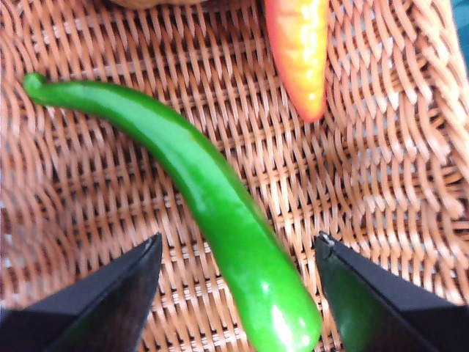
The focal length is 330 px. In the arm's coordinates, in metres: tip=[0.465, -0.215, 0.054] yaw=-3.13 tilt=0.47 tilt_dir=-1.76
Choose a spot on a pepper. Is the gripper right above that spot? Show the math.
Pepper: at (219, 209)
Where the gripper would land: (239, 243)
Offset right in the picture ≈ -0.009 m
Offset up in the picture ≈ 0.014 m
Picture right, in the arm's axes = (cos(yaw), sin(yaw)) = (cos(-3.13), sin(-3.13)) = (-1.000, -0.012)
Picture up, in the arm's axes = (-sin(yaw), cos(yaw)) = (0.012, -1.000)
Move = offset right × picture right + offset up × picture up = -0.009 × (-1.000, -0.012) + 0.014 × (0.012, -1.000) = (0.009, -0.014) m
Target = tip + move = (0.465, -0.215) + (0.009, -0.014) = (0.474, -0.229) m
Distance to move = √(0.009² + (-0.014)²) = 0.017 m
Lined up (within 0.02 m)? 0.017 < 0.02, so yes
